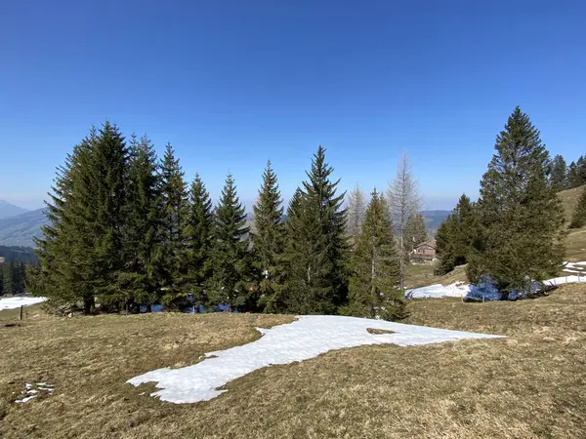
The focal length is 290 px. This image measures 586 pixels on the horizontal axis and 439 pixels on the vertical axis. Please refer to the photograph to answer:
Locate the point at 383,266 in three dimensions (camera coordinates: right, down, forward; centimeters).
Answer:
(688, 361, 2184)

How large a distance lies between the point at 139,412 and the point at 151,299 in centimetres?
1964

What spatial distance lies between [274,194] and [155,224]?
11.2 m

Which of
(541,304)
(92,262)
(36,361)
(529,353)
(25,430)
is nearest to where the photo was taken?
(25,430)

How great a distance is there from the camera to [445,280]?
39.5 m

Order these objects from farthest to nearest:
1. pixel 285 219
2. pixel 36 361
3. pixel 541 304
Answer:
1. pixel 285 219
2. pixel 541 304
3. pixel 36 361

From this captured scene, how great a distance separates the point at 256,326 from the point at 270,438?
10870 mm

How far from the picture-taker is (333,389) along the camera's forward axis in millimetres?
8031

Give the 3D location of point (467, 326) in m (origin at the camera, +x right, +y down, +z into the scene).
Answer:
(11.59, 7.11, 19.06)

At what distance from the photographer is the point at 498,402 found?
6.26m

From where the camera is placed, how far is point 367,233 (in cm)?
2206

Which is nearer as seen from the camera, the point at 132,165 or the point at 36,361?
the point at 36,361

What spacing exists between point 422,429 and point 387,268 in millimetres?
16751

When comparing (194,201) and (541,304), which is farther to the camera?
(194,201)

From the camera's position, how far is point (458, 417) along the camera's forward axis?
19.2 feet

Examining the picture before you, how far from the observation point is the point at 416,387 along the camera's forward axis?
757 cm

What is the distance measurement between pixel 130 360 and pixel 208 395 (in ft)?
18.0

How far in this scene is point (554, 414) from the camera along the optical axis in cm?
566

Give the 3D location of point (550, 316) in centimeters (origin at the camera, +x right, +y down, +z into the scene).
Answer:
(1568, 592, 1747)

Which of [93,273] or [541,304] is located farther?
[93,273]

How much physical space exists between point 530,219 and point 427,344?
16.2 metres

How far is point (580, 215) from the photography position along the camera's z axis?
178ft

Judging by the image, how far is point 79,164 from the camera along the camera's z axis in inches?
1015
